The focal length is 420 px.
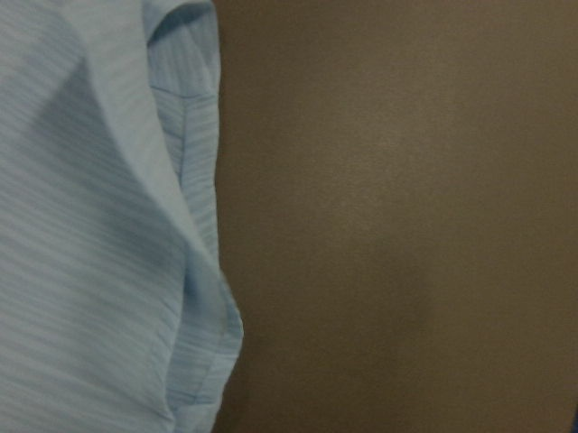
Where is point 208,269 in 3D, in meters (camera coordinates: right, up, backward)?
(-0.036, -0.024, -0.184)

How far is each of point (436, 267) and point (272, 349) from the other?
0.090m

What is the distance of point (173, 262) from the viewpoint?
0.182 meters

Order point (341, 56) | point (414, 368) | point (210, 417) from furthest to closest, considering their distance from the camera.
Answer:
point (341, 56) → point (414, 368) → point (210, 417)

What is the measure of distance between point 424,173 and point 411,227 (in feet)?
0.100

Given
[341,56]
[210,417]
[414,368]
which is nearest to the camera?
[210,417]

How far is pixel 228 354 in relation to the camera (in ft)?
0.586

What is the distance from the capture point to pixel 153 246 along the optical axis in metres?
0.181

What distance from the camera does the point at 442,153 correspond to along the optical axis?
0.727 feet

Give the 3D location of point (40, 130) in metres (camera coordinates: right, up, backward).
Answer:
(-0.109, 0.037, -0.182)

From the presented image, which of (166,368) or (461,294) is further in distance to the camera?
(461,294)

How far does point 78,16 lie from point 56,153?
0.222 ft

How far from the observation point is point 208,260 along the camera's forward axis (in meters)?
0.185

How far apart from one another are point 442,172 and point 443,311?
71 millimetres

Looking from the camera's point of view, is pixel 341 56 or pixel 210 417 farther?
pixel 341 56

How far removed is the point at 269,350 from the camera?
0.183m

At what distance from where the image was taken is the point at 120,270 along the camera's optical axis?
0.580ft

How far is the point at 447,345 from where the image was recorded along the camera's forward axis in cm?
19.9

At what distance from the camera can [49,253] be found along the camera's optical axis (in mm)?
172

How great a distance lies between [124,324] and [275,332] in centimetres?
6.4

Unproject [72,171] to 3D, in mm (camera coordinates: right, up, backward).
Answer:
(-94, 19, -181)

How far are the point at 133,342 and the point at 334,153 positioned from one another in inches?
4.95

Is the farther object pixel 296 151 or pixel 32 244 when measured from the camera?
pixel 296 151
